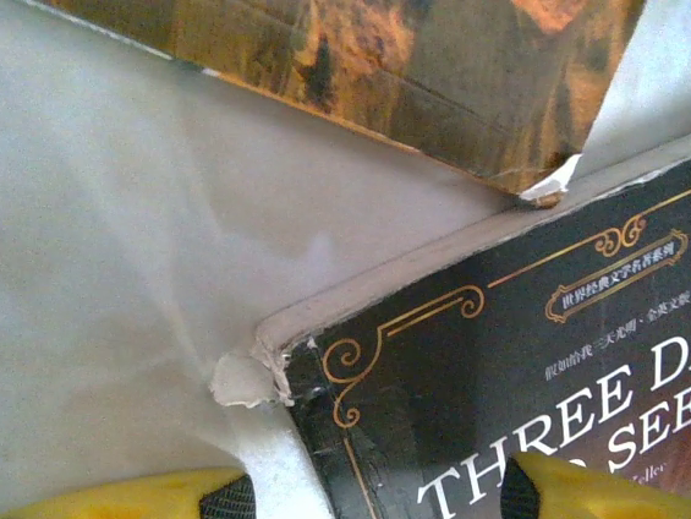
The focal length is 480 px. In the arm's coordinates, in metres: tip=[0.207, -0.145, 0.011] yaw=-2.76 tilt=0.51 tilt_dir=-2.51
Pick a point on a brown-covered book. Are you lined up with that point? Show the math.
Brown-covered book: pixel (387, 61)
Going straight down, the gripper lands at: (370, 473)
Gap right in the picture: about 0.000 m
Gap up in the picture: about 0.073 m
Picture right, in the arm's axes = (cos(yaw), sin(yaw)) = (cos(-2.76), sin(-2.76)) = (-0.928, -0.372)
Picture up, in the arm's axes = (-sin(yaw), cos(yaw)) = (0.372, -0.928)
Move = gap right * picture right + gap up * picture up = 0.000 * (-0.928, -0.372) + 0.073 * (0.372, -0.928) = (0.027, -0.068) m
Goal = tip + move = (0.207, -0.145) + (0.027, -0.068) = (0.234, -0.213) m
Length of the move = sqrt(0.027^2 + (-0.068)^2) = 0.073 m
Lined up (within 0.02 m)? 0.073 >= 0.02, so no
